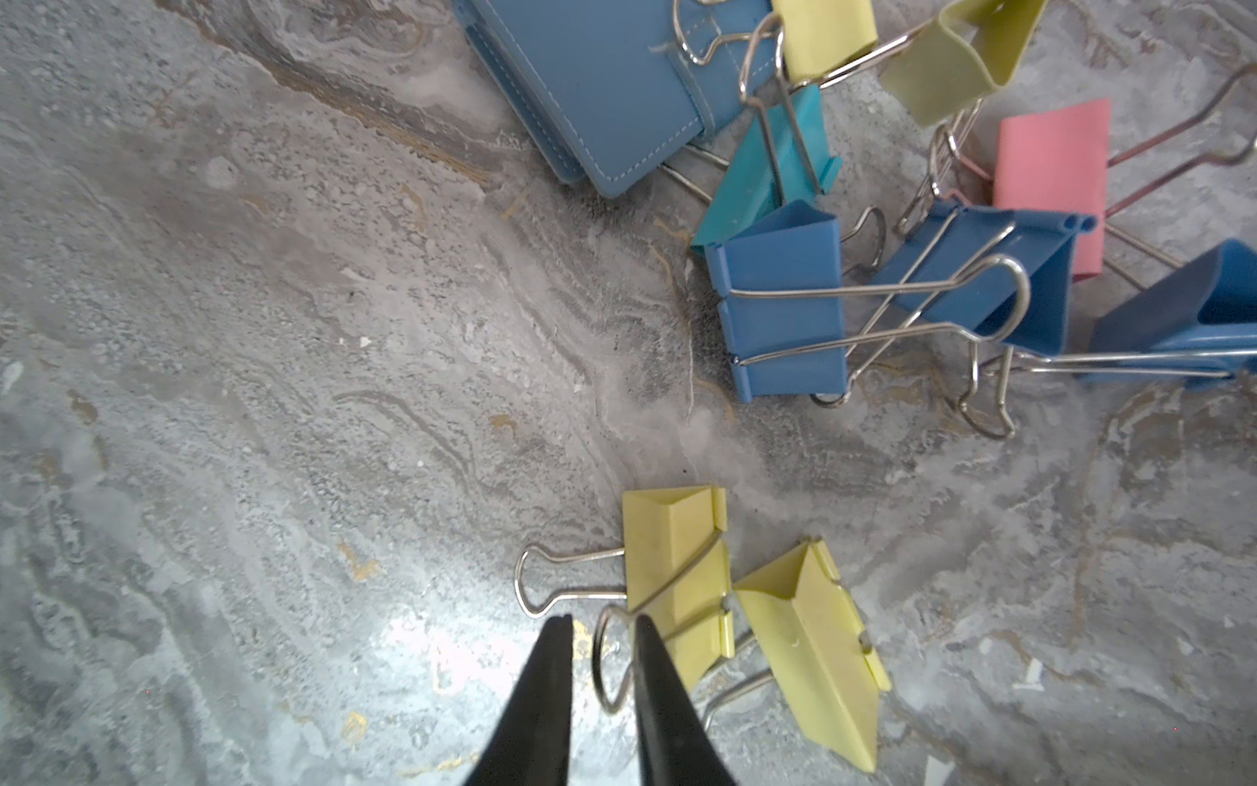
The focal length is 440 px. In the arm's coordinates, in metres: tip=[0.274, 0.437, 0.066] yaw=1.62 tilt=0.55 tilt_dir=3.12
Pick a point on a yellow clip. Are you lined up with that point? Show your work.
Yellow clip: pixel (673, 564)
Where the gripper would land: (599, 565)
Offset right in the picture ≈ 0.021 m
Offset up in the picture ≈ 0.006 m
Picture right, in the arm's axes = (cos(yaw), sin(yaw)) = (cos(1.62), sin(1.62)) = (-0.049, 0.999)
Picture up, in the arm's axes = (-sin(yaw), cos(yaw)) = (-0.999, -0.049)
Move = offset right × picture right + offset up × picture up = 0.021 × (-0.049, 0.999) + 0.006 × (-0.999, -0.049) = (-0.007, 0.021) m
Target = tip + move = (0.274, 0.437) + (-0.007, 0.021) = (0.267, 0.458) m
Length of the move = √((-0.007)² + 0.021²) = 0.022 m
Lined up (within 0.02 m)? 0.022 ≥ 0.02, so no
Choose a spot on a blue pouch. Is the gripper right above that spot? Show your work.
Blue pouch: pixel (600, 88)
Where the gripper would land: (599, 565)
Offset right in the picture ≈ -0.001 m
Offset up in the picture ≈ 0.139 m
Picture right, in the arm's axes = (cos(yaw), sin(yaw)) = (cos(1.62), sin(1.62)) = (-0.049, 0.999)
Picture up, in the arm's axes = (-sin(yaw), cos(yaw)) = (-0.999, -0.049)
Move = offset right × picture right + offset up × picture up = -0.001 × (-0.049, 0.999) + 0.139 × (-0.999, -0.049) = (-0.139, -0.008) m
Target = tip + move = (0.274, 0.437) + (-0.139, -0.008) = (0.135, 0.429) m
Length of the move = √((-0.139)² + (-0.008)²) = 0.139 m
Lined up (within 0.02 m)? 0.139 ≥ 0.02, so no
